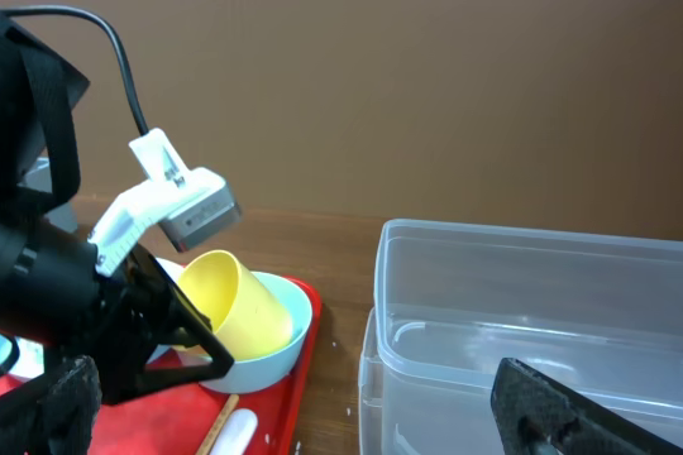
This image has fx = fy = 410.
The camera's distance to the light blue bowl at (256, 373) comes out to 0.306 m.
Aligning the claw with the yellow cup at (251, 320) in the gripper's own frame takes 0.035 m to the left and 0.120 m down.
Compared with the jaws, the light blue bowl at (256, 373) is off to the left.
